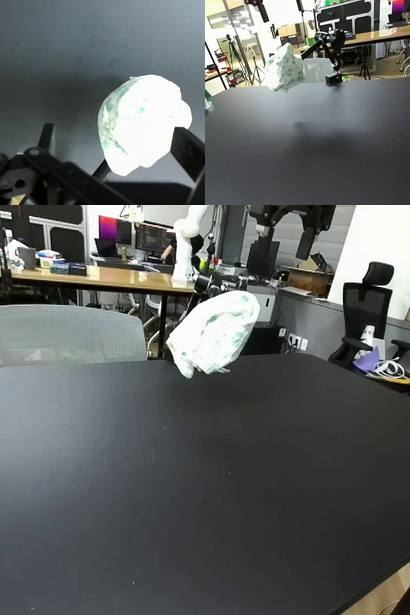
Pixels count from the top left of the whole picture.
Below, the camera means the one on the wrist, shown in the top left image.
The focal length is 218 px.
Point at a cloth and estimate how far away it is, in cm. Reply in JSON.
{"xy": [147, 122], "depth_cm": 25.2}
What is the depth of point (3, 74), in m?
0.46
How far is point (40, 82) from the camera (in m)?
0.46
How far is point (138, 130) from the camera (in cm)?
25.0
